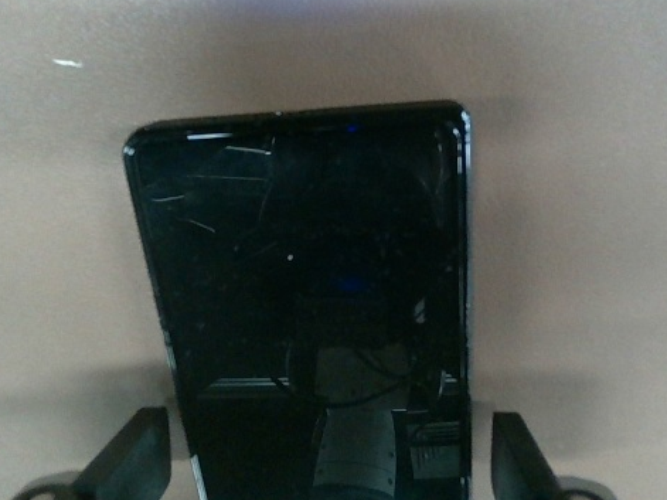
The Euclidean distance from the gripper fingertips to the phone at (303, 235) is eight centimetres.
